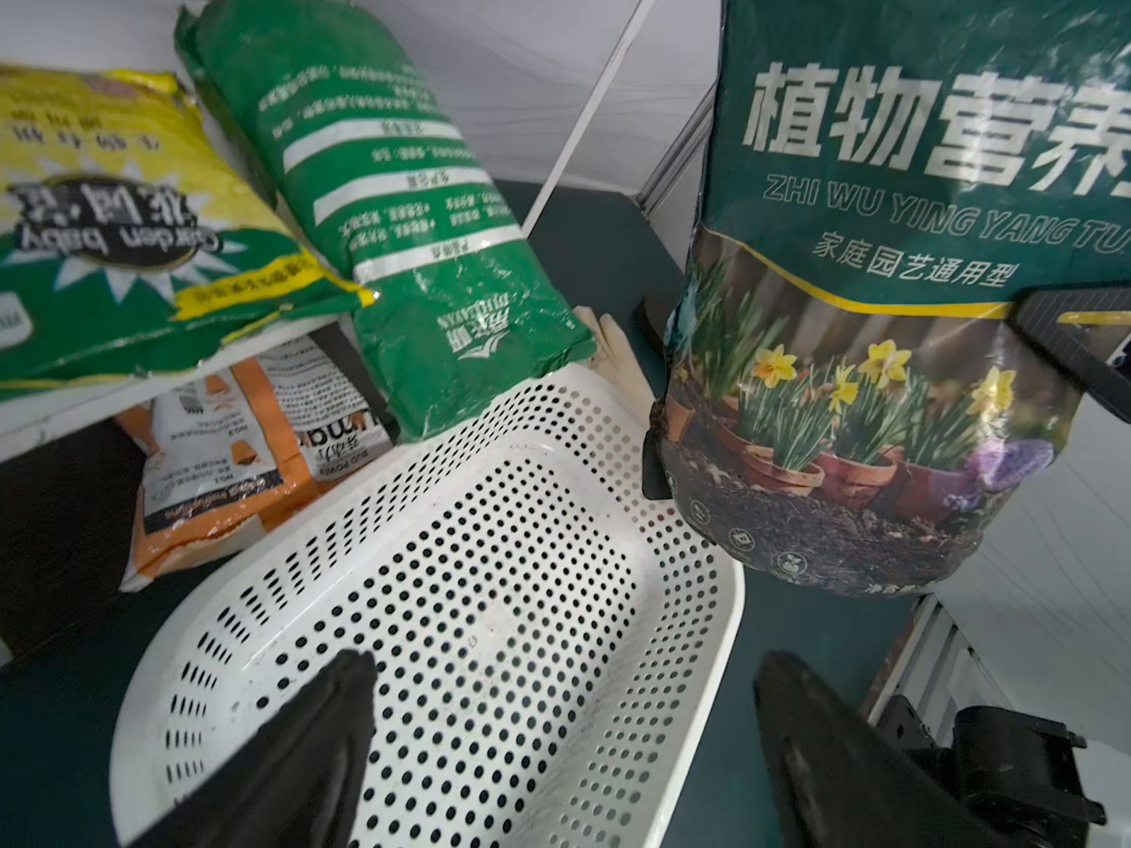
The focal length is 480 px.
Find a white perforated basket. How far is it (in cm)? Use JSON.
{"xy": [539, 605], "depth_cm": 36.9}
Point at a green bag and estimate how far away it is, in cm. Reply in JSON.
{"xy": [308, 80], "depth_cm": 18.8}
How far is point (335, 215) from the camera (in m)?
0.18
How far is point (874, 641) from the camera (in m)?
0.54
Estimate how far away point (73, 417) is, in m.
0.15
